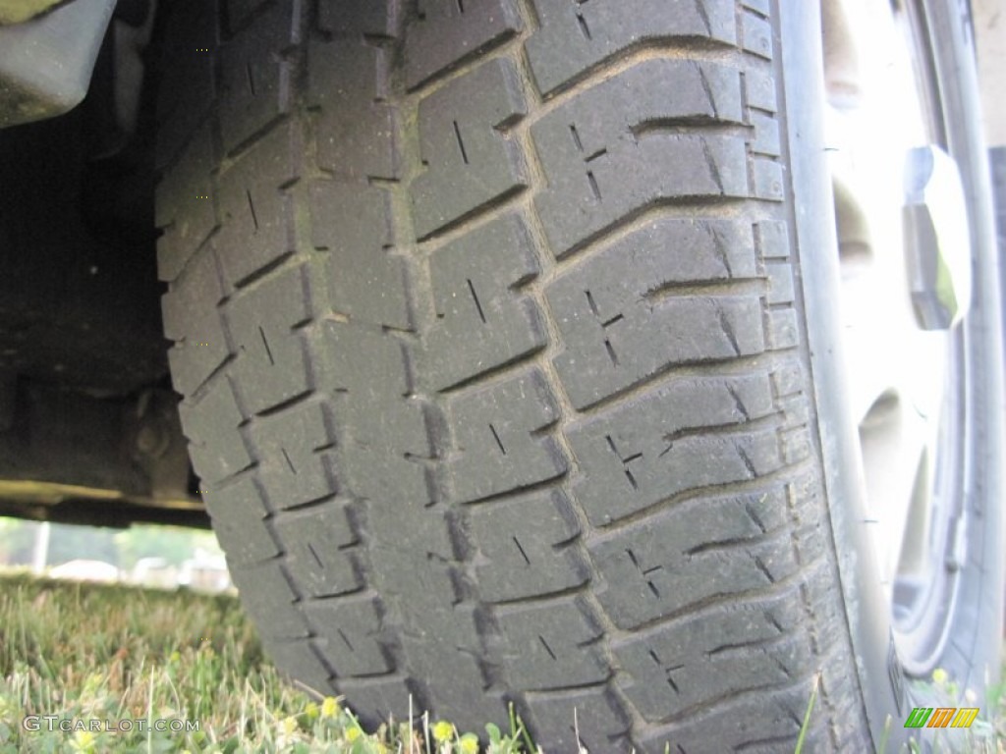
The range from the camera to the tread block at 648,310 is 0.386 meters.
